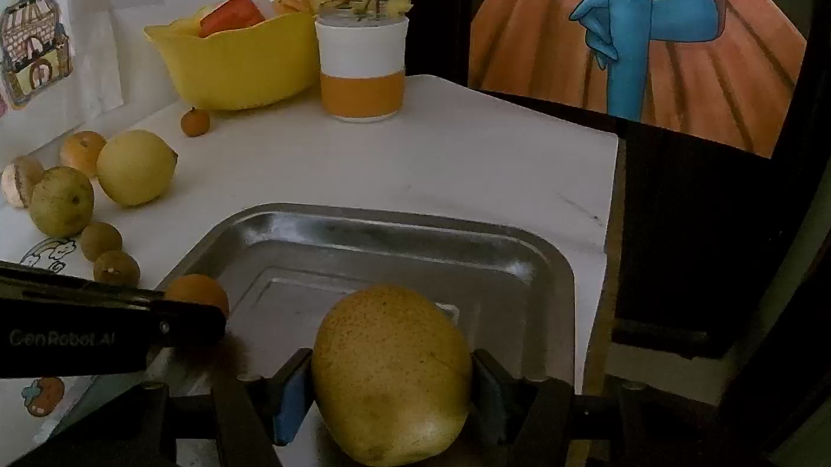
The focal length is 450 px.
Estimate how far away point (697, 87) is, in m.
0.565
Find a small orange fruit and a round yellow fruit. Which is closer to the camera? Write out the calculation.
Small orange fruit: pixel (194, 288), depth ≈ 18.5 cm
Round yellow fruit: pixel (389, 361), depth ≈ 11.7 cm
Compare the depths: 11.7 < 18.5
Closer: round yellow fruit
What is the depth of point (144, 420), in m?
0.070
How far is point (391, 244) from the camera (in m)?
0.245
